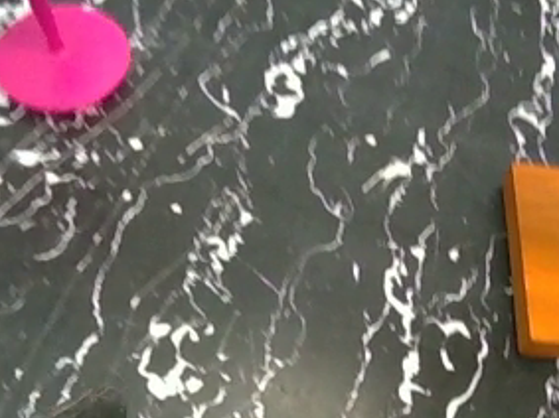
Which is nearer to the camera, would you say: the spot at pixel (340,334) or the spot at pixel (415,148)?
Going with the spot at pixel (340,334).
So how far is the spot at pixel (340,334) from the spot at pixel (415,148) in mm? No need to be exact.
About 140mm apart.
How far into the scene is the spot at pixel (352,241), counting from the camera in mm? No need to be exact.
Roughly 434mm.
How far is it from the spot at pixel (198,103) over to the spot at pixel (125,38) in mm? No need to be exact.
Just about 61mm.
Which object lies further away from the lens, the spot at pixel (198,103) or the spot at pixel (125,269)?
The spot at pixel (198,103), I'd say.
